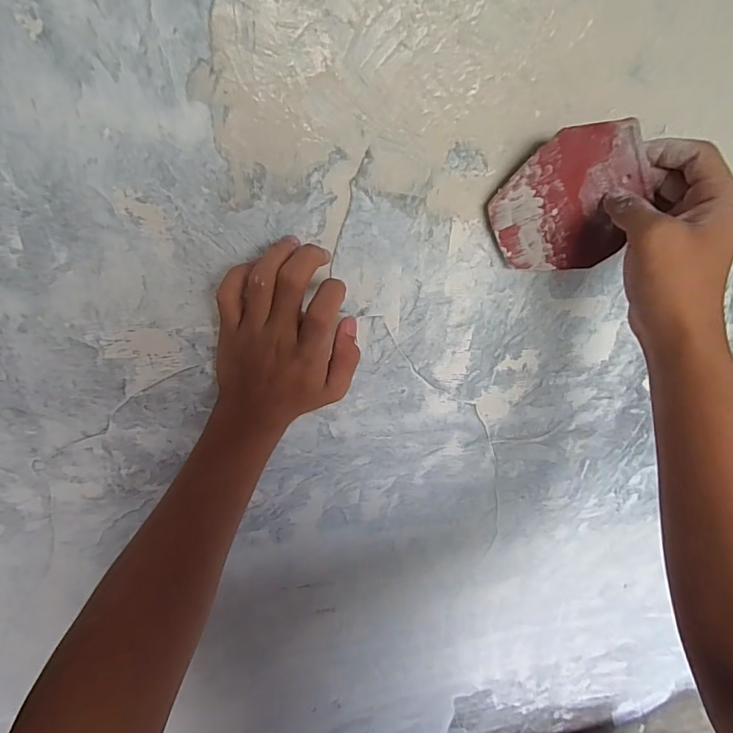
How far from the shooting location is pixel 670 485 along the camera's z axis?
0.29m

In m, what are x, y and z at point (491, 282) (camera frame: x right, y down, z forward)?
(0.101, -0.068, 0.369)

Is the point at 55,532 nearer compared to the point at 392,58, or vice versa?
the point at 392,58

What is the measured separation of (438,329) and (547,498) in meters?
0.27

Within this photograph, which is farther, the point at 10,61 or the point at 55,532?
the point at 55,532

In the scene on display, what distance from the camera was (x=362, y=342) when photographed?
0.37 m

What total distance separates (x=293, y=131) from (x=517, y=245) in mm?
178

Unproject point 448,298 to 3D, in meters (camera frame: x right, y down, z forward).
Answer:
(0.066, -0.055, 0.367)

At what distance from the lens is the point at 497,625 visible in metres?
0.63

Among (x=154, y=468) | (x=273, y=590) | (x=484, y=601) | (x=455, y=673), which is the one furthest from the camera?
(x=455, y=673)

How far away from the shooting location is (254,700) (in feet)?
1.93

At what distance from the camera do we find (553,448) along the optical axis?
1.564 ft

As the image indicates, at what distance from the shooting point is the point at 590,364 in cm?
43.2

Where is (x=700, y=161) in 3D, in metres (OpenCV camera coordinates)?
(0.202, -0.124, 0.276)

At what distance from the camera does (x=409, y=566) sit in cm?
52.5

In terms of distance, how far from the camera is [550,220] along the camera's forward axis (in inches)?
12.91

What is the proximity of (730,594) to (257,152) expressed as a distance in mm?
390

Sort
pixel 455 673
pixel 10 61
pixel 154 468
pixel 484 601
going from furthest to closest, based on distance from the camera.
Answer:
pixel 455 673 > pixel 484 601 > pixel 154 468 > pixel 10 61

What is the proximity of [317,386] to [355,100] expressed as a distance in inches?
7.39

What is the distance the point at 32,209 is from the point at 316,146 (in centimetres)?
17.8

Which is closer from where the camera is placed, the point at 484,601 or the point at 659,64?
the point at 659,64

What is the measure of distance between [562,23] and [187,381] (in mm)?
354

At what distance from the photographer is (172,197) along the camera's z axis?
0.953 feet
